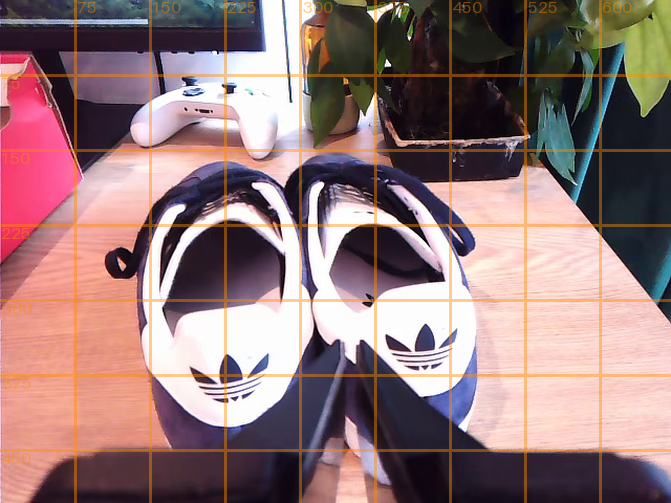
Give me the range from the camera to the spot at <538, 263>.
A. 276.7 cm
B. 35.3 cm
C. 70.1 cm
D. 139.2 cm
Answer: B
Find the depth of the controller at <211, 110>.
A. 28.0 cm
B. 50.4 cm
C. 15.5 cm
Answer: B
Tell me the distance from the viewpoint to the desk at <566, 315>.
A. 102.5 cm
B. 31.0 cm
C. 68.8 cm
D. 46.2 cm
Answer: B
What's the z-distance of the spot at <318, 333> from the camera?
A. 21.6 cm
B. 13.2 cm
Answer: A
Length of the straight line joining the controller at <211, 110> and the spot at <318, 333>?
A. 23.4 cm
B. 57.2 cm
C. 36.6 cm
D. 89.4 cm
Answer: C
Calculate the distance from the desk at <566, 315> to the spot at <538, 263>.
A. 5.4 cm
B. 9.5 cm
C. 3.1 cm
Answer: A
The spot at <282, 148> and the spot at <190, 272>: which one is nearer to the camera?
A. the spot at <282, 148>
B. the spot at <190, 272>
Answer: B
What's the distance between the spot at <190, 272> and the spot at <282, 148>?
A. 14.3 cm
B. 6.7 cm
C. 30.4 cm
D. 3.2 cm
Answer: C
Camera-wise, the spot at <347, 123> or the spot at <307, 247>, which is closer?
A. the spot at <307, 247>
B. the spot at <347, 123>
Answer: A
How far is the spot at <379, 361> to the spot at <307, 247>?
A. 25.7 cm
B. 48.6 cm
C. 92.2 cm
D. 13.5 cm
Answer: D
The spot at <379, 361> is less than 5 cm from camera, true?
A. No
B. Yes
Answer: A
